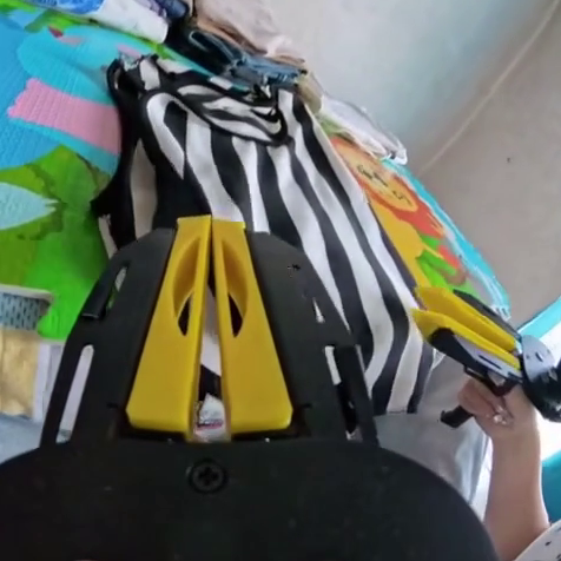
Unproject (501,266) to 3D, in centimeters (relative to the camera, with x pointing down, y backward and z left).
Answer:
(-2.2, -177.6, -131.3)

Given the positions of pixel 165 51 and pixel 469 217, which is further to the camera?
pixel 469 217

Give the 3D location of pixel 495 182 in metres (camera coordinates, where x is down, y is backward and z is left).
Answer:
(-0.523, -1.778, -1.341)

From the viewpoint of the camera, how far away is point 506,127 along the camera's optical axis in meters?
1.69

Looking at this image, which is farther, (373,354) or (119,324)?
(373,354)

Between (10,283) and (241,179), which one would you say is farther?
(241,179)

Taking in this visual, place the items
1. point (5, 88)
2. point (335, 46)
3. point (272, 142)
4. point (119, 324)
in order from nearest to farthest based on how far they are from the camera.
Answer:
1. point (119, 324)
2. point (5, 88)
3. point (272, 142)
4. point (335, 46)

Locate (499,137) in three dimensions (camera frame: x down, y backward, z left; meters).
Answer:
(-0.796, -1.736, -1.410)

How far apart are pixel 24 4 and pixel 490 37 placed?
2.15m

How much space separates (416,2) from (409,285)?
4.534 ft

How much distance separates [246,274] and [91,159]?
0.827 feet

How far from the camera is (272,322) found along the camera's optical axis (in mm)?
85

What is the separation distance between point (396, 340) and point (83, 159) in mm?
386

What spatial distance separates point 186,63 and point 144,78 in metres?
0.30

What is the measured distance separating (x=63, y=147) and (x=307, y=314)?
0.28 m

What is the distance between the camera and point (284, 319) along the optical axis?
0.281 feet

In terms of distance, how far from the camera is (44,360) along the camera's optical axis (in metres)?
0.18

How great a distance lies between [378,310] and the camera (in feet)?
1.25

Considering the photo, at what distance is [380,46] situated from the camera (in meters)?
1.20

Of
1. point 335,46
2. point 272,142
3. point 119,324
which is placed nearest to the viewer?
point 119,324

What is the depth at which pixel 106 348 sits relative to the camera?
0.07 metres

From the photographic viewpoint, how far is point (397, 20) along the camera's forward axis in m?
1.11

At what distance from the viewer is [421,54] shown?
1.32m
